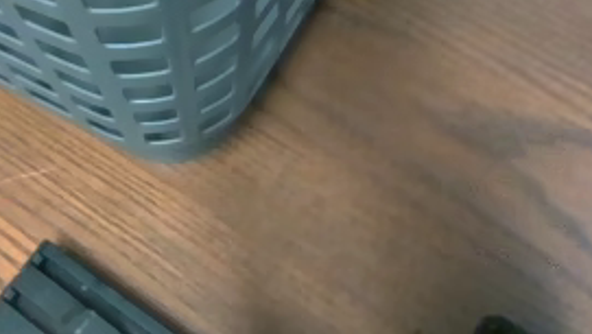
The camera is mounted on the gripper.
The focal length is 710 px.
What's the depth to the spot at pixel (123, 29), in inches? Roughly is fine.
Approximately 9 inches
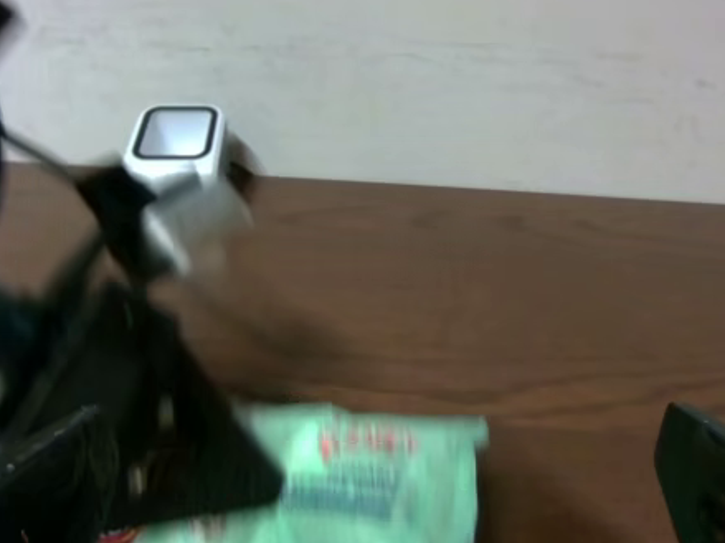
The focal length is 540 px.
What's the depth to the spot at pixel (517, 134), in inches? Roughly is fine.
Approximately 22 inches
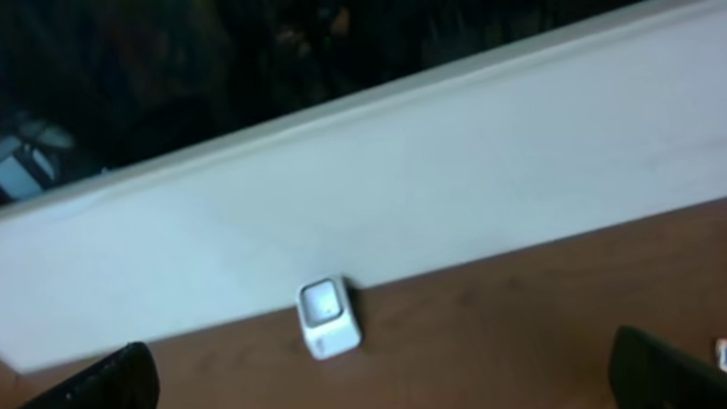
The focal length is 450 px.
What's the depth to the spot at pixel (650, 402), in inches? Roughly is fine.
Approximately 3 inches
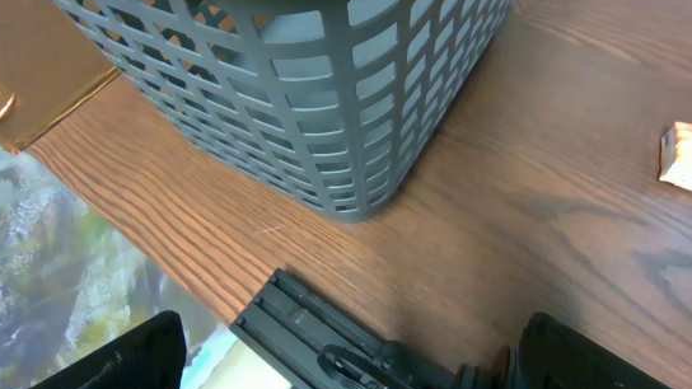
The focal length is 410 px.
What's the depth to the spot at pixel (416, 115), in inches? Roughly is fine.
Approximately 11 inches
